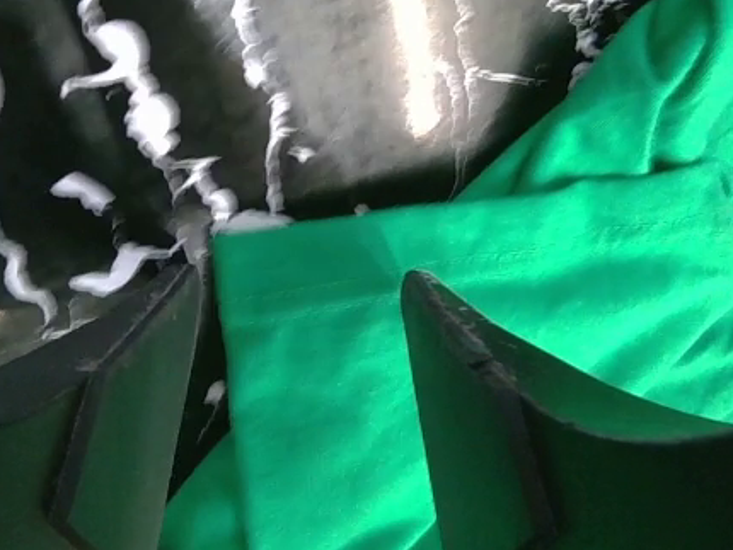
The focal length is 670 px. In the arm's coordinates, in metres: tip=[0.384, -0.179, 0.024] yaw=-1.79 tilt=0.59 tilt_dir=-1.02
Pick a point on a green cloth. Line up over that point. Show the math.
Green cloth: at (657, 237)
Going straight down, the gripper lands at: (292, 282)
Error right in the image ≈ 0.101 m
Error up in the image ≈ -0.004 m
Image right, in the arm's axes = (cos(yaw), sin(yaw)) = (cos(-1.79), sin(-1.79)) = (-0.217, -0.976)
Image up, in the arm's axes = (-sin(yaw), cos(yaw)) = (0.976, -0.217)
Move = error right · image right + error up · image up = 0.101 · (-0.217, -0.976) + (-0.004) · (0.976, -0.217) = (-0.026, -0.098) m
Goal = tip + move = (0.384, -0.179) + (-0.026, -0.098) = (0.358, -0.277) m
Length of the move = √((-0.026)² + (-0.098)²) = 0.101 m
Lined up already (within 0.02 m)? 0.101 ≥ 0.02, so no
